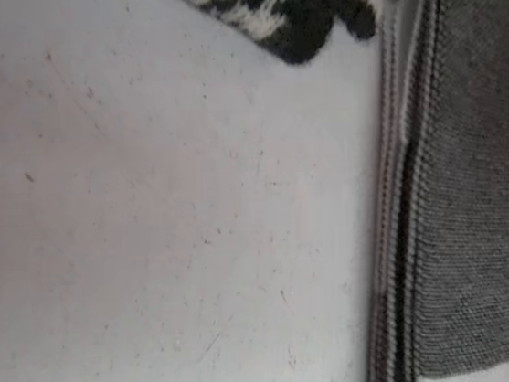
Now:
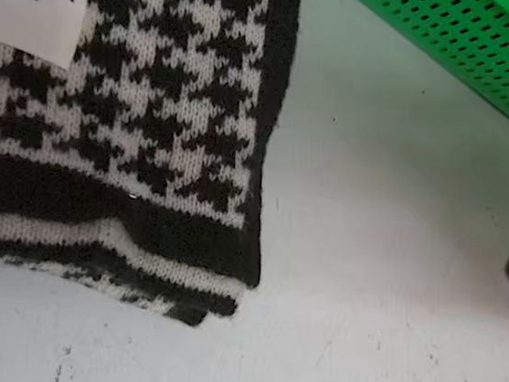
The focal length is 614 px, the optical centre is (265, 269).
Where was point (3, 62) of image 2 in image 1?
out of view
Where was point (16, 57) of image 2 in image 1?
out of view
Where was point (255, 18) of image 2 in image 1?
out of view
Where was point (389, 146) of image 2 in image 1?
out of view
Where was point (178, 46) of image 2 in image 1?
out of view
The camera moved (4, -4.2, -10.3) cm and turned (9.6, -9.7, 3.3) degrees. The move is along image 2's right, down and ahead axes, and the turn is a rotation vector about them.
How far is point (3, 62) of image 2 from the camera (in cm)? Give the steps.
Match in image 1: out of view, so can't triangulate
Depth by eye ≈ 20.7 cm
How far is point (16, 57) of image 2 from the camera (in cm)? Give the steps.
Match in image 1: out of view, so can't triangulate
Depth by eye ≈ 21.0 cm
